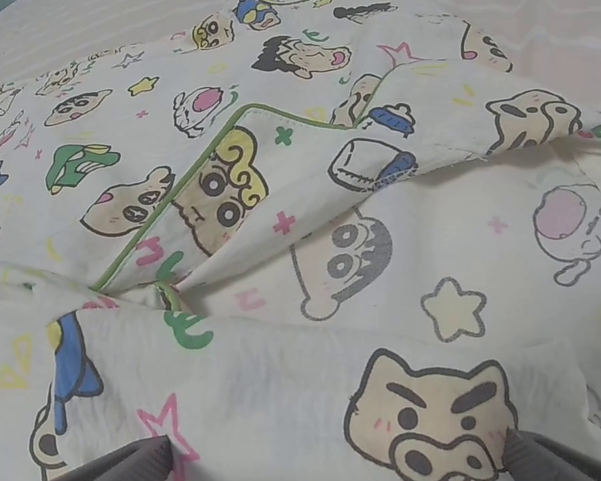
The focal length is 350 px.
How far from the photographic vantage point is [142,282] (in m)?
0.11

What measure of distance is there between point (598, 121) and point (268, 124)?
13.6 centimetres

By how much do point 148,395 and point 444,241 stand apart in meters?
0.11

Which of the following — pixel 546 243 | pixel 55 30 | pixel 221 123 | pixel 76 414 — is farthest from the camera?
pixel 55 30

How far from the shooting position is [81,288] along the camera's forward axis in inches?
4.23

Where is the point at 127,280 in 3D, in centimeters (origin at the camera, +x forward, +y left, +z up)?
(11.1, 5.8, -1.3)

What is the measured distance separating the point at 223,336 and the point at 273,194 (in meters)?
0.06

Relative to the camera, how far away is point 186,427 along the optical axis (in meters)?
0.08

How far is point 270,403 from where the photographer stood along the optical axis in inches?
3.44

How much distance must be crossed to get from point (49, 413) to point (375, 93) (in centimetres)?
16.9

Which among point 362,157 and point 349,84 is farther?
point 349,84

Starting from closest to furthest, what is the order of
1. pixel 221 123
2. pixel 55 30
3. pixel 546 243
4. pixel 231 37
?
pixel 546 243 → pixel 221 123 → pixel 231 37 → pixel 55 30

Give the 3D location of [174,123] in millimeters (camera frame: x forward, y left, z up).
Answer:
(199, 74, 69)

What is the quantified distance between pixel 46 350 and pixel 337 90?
18.0 centimetres

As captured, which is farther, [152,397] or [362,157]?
[362,157]

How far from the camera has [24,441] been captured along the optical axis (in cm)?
8.4

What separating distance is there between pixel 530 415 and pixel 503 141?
0.325 feet

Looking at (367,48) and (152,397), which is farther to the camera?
(367,48)

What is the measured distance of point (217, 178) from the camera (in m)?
0.13

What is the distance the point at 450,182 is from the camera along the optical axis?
131mm

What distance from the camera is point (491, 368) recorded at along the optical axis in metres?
0.08

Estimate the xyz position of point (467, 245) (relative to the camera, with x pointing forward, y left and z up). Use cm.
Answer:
(11.8, -6.0, -0.1)

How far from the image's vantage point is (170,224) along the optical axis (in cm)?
11.9
